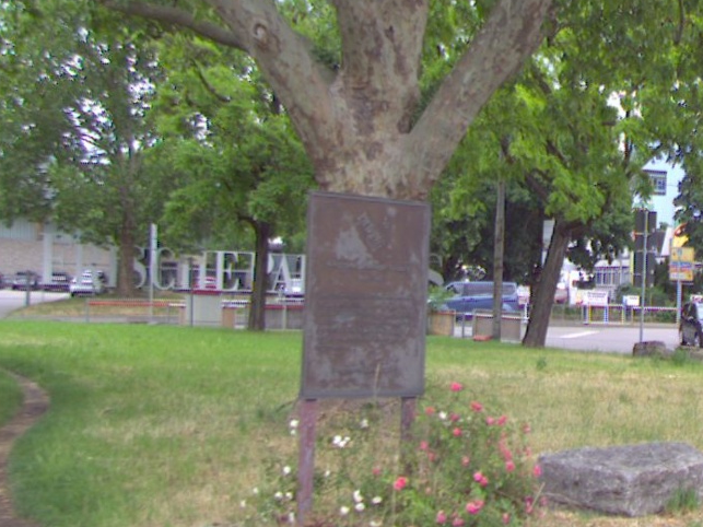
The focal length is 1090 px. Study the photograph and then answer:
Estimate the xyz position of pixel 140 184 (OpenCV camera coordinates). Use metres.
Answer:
(-9.36, -3.45, 52.39)

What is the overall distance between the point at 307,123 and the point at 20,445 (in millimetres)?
3458

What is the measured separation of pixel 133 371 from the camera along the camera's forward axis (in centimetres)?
1889

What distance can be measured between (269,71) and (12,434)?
4.05m

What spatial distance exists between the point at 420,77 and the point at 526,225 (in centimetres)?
4747

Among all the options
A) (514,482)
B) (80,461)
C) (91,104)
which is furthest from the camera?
(91,104)

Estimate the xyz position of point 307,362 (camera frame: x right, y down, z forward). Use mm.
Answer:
(-202, 483, 5585)

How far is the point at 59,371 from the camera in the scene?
18.0 meters

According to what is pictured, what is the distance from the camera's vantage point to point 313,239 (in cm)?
550

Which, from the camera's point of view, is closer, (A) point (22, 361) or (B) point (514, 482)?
(B) point (514, 482)

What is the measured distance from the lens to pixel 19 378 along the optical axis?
18.0 meters

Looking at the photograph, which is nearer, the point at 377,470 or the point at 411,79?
the point at 377,470

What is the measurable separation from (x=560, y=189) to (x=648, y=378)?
302 inches

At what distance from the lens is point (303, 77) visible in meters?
9.34

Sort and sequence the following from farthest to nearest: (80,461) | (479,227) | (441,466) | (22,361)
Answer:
(479,227) > (22,361) > (80,461) > (441,466)

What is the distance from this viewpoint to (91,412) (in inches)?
459

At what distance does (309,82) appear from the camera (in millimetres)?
9355

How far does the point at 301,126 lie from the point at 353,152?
0.49 metres

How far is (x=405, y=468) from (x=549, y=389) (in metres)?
9.88

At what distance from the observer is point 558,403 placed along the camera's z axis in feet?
42.8

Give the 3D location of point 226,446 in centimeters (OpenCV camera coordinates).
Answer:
(-91, 134, 846)

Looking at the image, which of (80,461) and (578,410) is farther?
(578,410)

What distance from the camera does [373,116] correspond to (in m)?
9.60
